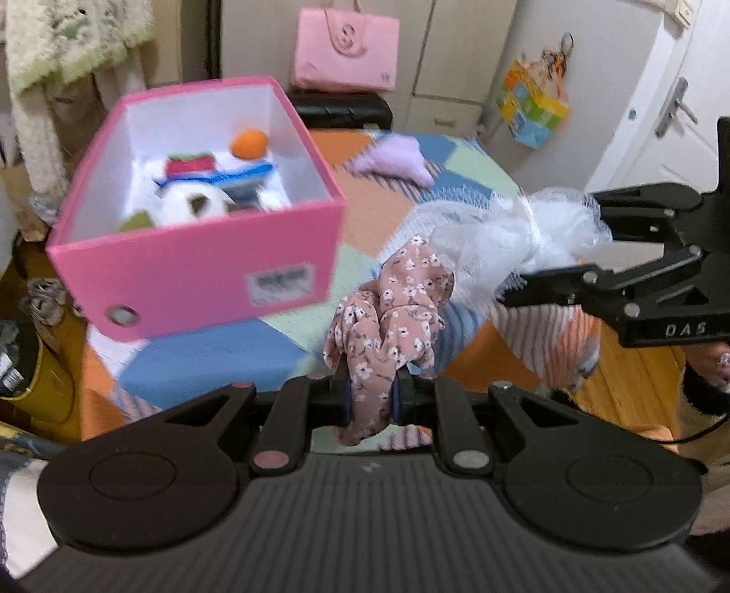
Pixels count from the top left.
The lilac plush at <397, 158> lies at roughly 41.3 centimetres from the camera.
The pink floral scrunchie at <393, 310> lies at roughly 13.5 centimetres from the camera.
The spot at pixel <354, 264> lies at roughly 32.8 centimetres from the camera.
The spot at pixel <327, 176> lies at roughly 23.2 centimetres from the camera.
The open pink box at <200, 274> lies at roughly 20.4 centimetres from the camera.
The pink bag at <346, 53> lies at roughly 84.9 centimetres from the camera.
